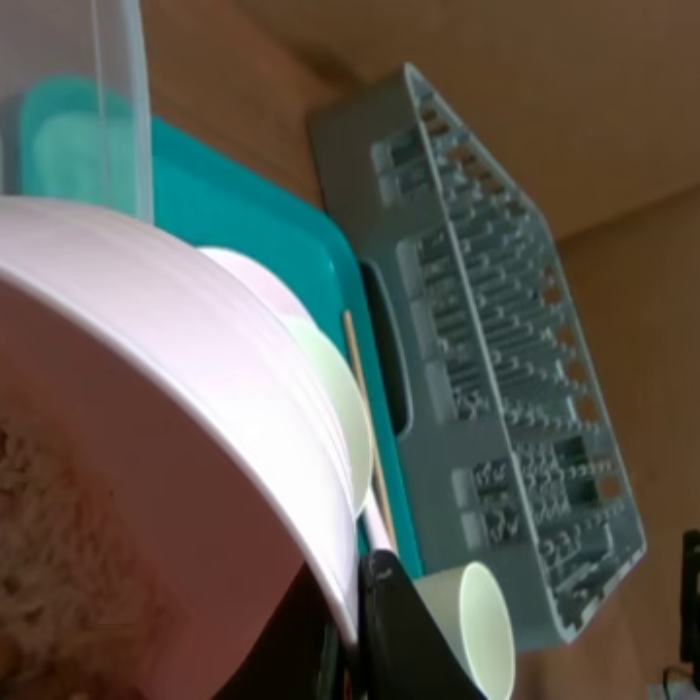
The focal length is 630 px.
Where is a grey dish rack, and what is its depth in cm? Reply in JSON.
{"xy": [522, 506], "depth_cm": 44.8}
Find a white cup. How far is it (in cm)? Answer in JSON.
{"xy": [461, 595], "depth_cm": 34.9}
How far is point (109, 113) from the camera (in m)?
0.218
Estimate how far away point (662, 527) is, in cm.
105.9
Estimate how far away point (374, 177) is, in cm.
54.5
